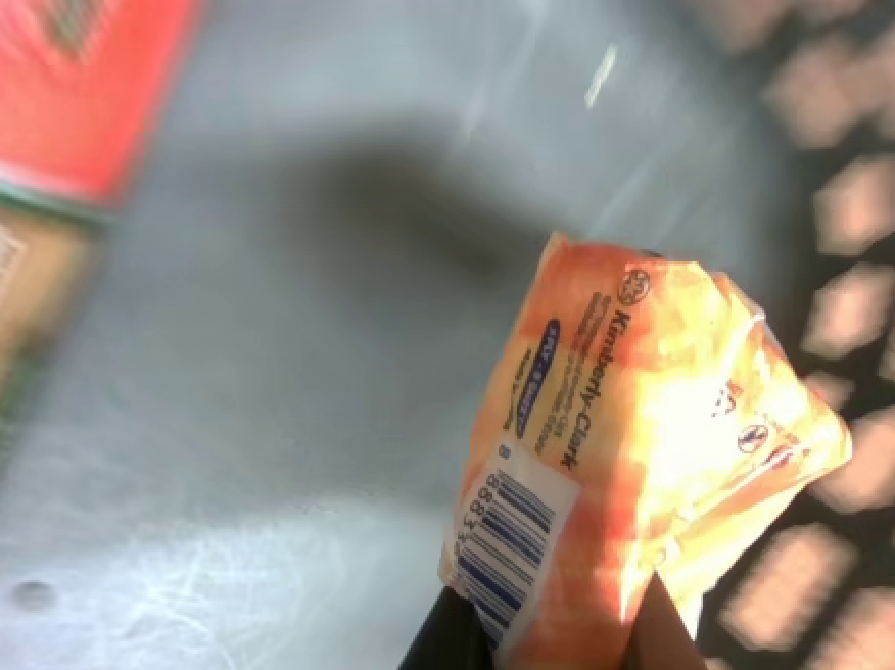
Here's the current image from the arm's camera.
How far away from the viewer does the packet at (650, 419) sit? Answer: around 6.8 centimeters
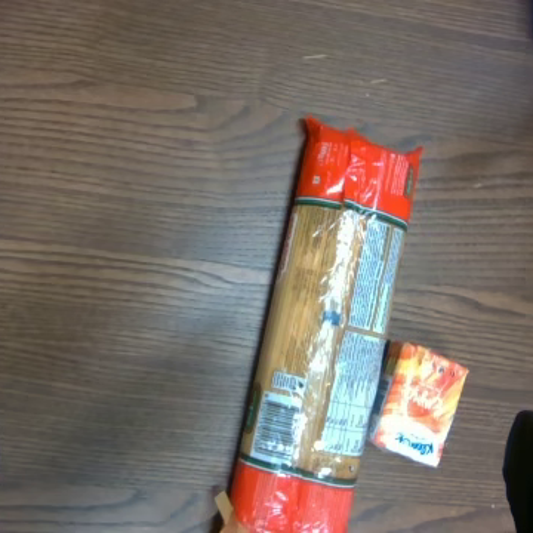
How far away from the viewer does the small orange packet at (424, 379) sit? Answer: around 33.3 centimeters
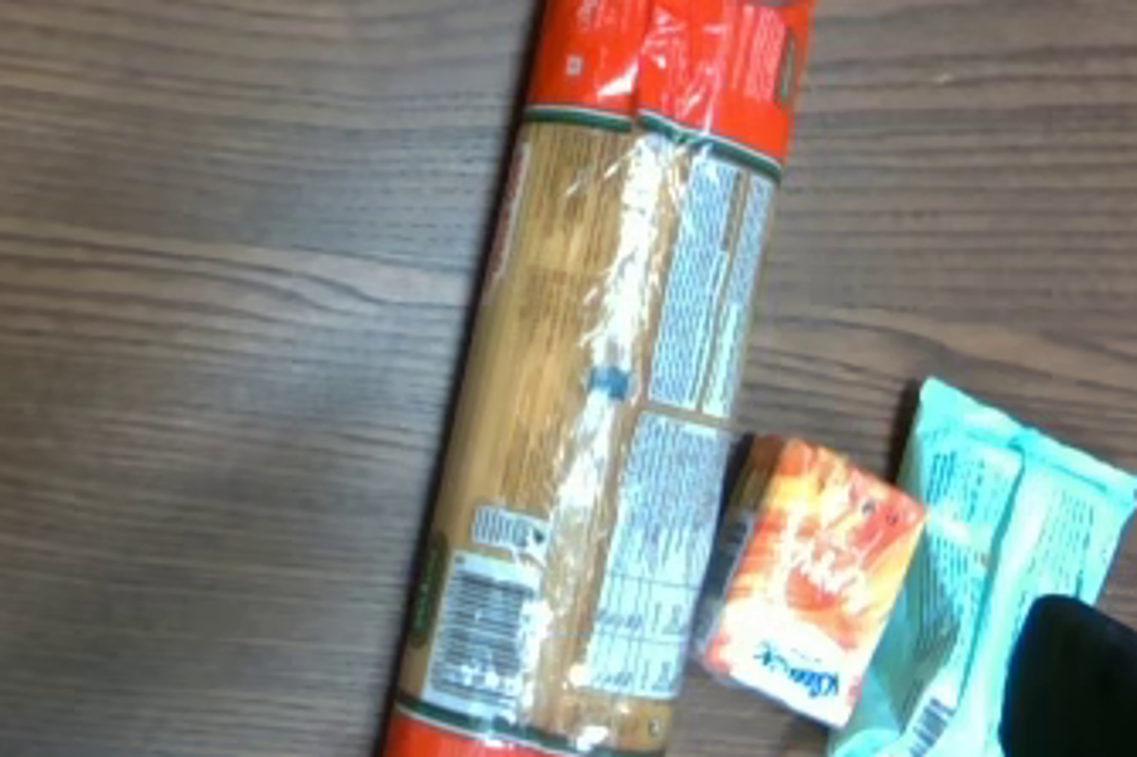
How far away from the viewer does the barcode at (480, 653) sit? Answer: around 31.6 centimeters
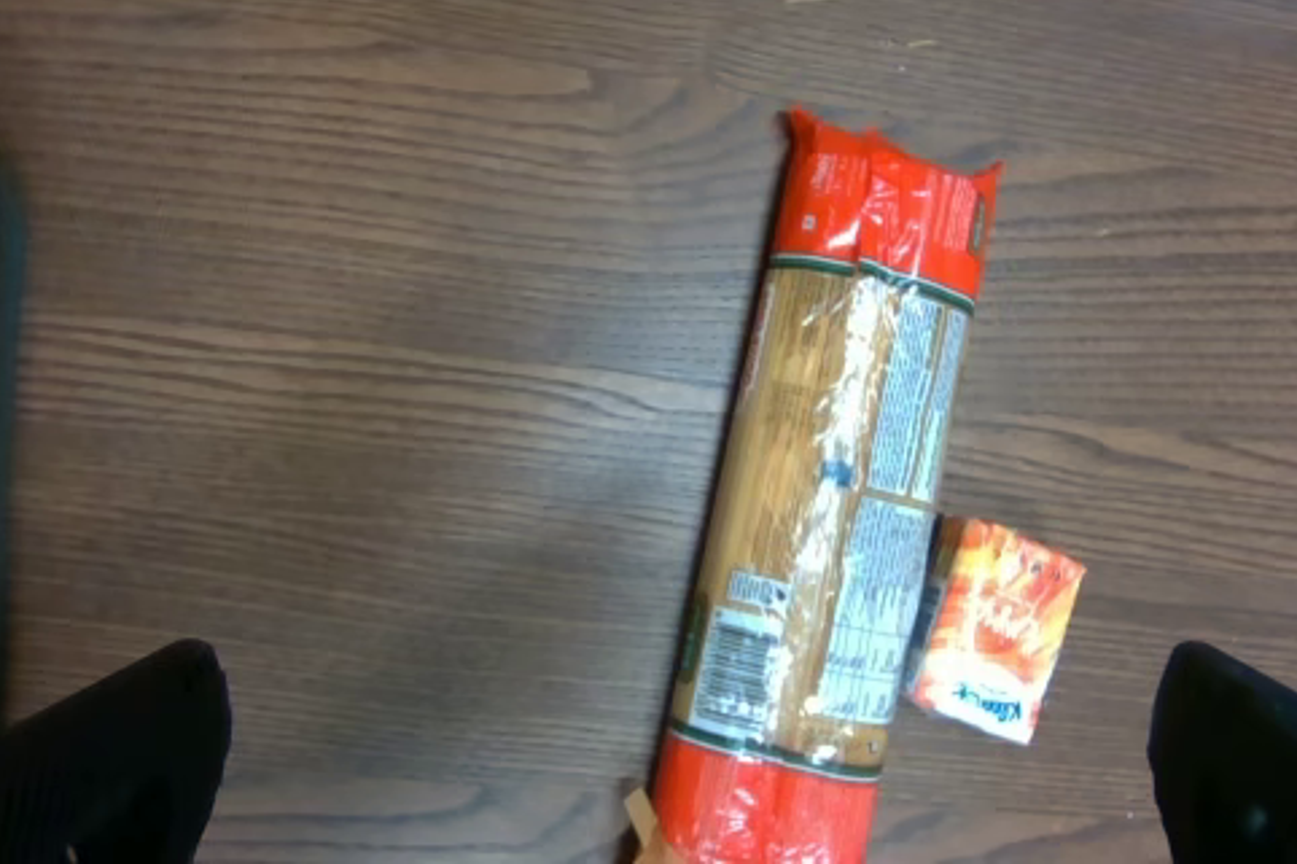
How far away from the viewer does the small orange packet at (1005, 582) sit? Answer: around 33.3 centimeters
